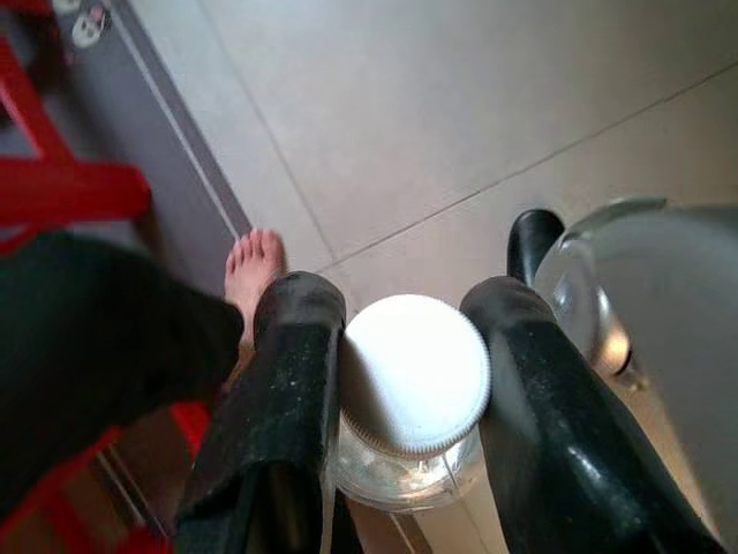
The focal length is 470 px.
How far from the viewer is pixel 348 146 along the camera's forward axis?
0.631m

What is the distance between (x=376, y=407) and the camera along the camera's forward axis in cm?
7.8

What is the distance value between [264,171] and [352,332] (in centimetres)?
61.9

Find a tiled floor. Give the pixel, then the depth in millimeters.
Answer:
(438, 126), 602 millimeters

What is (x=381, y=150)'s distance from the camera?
62.3 cm

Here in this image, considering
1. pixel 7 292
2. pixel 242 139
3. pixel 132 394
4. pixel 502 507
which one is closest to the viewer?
pixel 502 507

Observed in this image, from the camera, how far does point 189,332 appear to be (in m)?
0.335

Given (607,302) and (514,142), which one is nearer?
(607,302)

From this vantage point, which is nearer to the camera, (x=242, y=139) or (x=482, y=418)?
(x=482, y=418)

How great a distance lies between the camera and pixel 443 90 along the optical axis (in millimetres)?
592

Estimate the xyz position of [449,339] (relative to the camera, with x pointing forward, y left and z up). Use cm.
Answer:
(8.0, -1.3, -1.1)

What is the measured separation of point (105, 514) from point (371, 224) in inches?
27.52

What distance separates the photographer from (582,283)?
0.268 meters

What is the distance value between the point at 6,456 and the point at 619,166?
0.628 meters

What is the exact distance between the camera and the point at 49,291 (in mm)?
234

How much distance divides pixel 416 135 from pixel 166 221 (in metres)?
0.395

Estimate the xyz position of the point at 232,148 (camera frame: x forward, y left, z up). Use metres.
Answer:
(0.666, 0.201, 0.177)

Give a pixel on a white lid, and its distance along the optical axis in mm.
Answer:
[412, 374], 78 mm

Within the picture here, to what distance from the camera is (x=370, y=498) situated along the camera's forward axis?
99 mm
